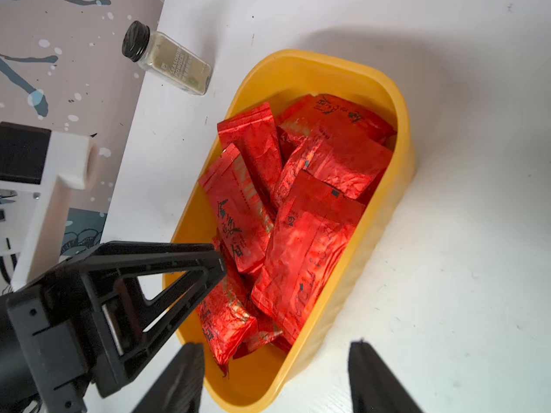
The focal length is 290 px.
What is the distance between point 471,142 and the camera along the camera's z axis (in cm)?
20.1

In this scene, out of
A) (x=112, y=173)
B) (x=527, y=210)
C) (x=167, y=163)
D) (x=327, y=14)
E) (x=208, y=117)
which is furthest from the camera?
(x=112, y=173)

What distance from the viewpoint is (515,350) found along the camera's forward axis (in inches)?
6.88

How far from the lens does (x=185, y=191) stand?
15.90 inches

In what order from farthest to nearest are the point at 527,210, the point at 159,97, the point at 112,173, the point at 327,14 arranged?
1. the point at 112,173
2. the point at 159,97
3. the point at 327,14
4. the point at 527,210

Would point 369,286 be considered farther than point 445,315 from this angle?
Yes

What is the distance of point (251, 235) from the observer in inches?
9.62

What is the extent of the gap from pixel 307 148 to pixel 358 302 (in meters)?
0.120

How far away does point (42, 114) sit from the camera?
50.1 centimetres

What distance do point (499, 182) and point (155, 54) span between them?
0.368 meters

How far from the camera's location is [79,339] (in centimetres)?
14.7

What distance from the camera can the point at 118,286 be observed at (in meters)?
0.163

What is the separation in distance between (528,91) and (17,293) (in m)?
0.308

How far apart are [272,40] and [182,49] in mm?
120

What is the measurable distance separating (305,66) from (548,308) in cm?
21.4

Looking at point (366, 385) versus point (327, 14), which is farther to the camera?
point (327, 14)

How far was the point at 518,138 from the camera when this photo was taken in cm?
18.6

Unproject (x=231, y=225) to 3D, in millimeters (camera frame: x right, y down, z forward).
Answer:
(-38, 14, 254)

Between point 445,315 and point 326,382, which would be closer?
point 445,315

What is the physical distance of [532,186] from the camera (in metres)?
0.179

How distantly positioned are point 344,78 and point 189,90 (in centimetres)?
26.4

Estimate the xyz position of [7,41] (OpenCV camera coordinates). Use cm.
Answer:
(-42.9, -24.6, 45.0)

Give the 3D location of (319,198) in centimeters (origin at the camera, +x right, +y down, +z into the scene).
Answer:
(2.9, -0.5, 19.3)
